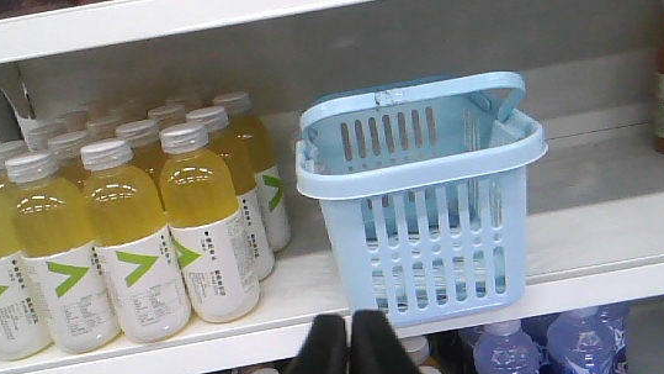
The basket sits 48 cm from the camera.
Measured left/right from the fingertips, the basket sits 7 cm right.
